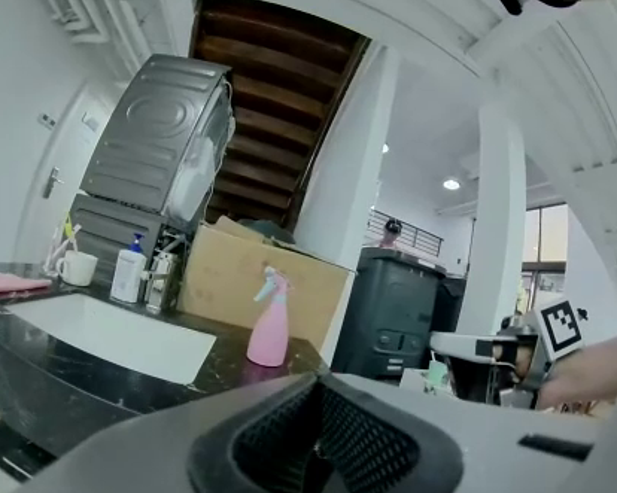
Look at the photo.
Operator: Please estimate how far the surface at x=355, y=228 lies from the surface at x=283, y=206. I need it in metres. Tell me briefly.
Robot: That's roughly 1.72m.
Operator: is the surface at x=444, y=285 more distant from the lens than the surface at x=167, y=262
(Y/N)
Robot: Y.
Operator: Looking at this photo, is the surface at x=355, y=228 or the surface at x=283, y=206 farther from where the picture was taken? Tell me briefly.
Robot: The surface at x=283, y=206 is more distant.
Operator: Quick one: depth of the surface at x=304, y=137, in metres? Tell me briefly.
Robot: The surface at x=304, y=137 sits about 1.99m away.
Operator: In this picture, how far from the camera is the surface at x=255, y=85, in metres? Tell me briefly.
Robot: Roughly 1.67m from the viewpoint.
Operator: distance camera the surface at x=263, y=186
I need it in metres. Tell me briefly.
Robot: 2.56m.
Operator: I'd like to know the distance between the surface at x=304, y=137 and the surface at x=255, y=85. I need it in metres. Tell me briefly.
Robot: Around 0.62m.
